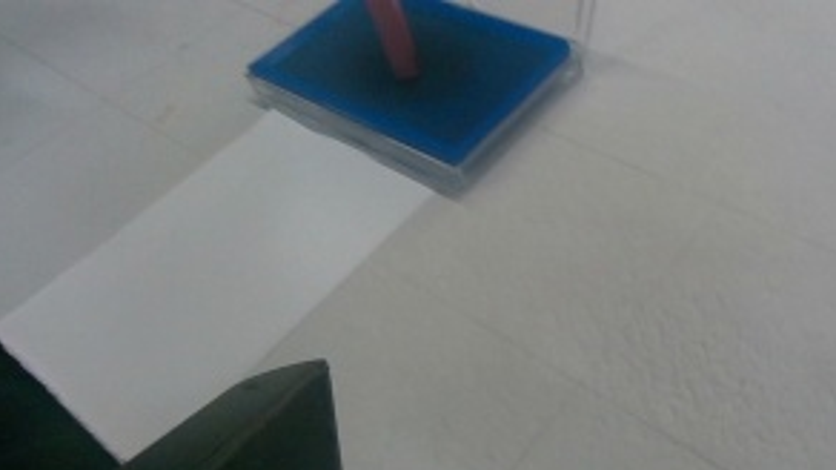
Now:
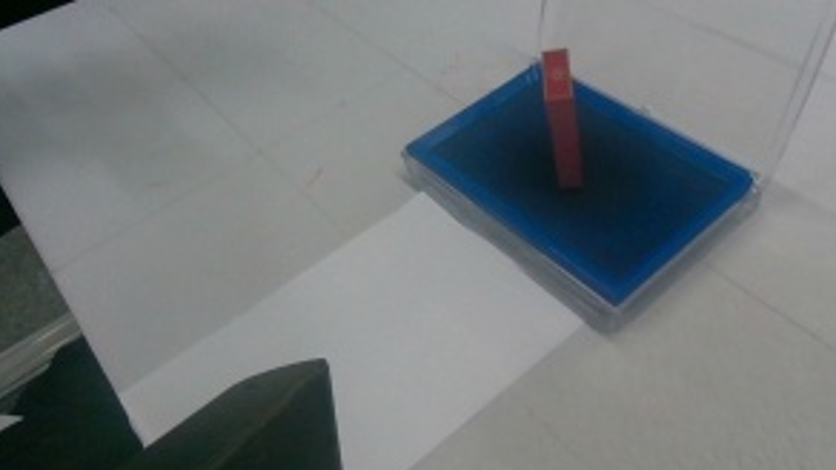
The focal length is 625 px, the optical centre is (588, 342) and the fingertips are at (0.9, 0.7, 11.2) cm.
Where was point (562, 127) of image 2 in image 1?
[393, 27]
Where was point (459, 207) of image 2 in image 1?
[306, 115]
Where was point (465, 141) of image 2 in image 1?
[305, 55]
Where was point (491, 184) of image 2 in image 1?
[331, 86]
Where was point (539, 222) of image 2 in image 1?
[380, 110]
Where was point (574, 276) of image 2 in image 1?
[416, 149]
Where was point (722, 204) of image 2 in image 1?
[545, 70]
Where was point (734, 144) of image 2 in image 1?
[552, 21]
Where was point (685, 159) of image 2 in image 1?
[510, 40]
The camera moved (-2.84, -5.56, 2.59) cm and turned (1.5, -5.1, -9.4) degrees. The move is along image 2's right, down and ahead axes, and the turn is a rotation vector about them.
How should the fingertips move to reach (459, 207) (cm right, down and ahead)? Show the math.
Match in image 1: (306, 115)
Lens distortion: small
Without the rotation = (306, 115) rotated by (-1.5, 5.1, 9.4) degrees = (410, 104)
Parallax in y = 104 - 207 = -103 px
Pixels from centre = 104 - 342 = -238 px
Depth = (focal length * move down - pixels from centre * move ahead) / parallax = (625 * (-5.56) - (-238) * 2.59) / (-103) = (-3475 - (-616.42)) / (-103) = -2858.58 / (-103) = 27.8 cm
Right of the camera = (x - centre x) * depth / focal length = (459 - 588) * 27.8 / 625 = -5.7 cm
Down from the camera = (y - centre y) * depth / focal length = (207 - 342) * 27.8 / 625 = -6.0 cm
From the fingertips = (right, down, depth) - fingertips = (-5.7, -6.0, 27.8) - (0.9, 0.7, 11.2) = (-6.6, -6.7, 16.6) cm
Between the fingers? no
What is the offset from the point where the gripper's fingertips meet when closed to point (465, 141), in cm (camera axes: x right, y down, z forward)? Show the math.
Match in image 1: (305, 55)
Lens distortion: small
Without the rotation = (305, 55) rotated by (-1.5, 5.1, 9.4) degrees = (419, 47)
Parallax in y = 47 - 141 = -94 px
Pixels from centre = 47 - 342 = -295 px
Depth = (focal length * move down - pixels from centre * move ahead) / parallax = (625 * (-5.56) - (-295) * 2.59) / (-94) = (-3475 - (-764.05)) / (-94) = -2710.95 / (-94) = 28.8 cm
Right of the camera = (x - centre x) * depth / focal length = (465 - 588) * 28.8 / 625 = -5.7 cm
Down from the camera = (y - centre y) * depth / focal length = (141 - 342) * 28.8 / 625 = -9.3 cm
From the fingertips = (right, down, depth) - fingertips = (-5.7, -9.3, 28.8) - (0.9, 0.7, 11.2) = (-6.6, -10.0, 17.6) cm
Between the fingers? no
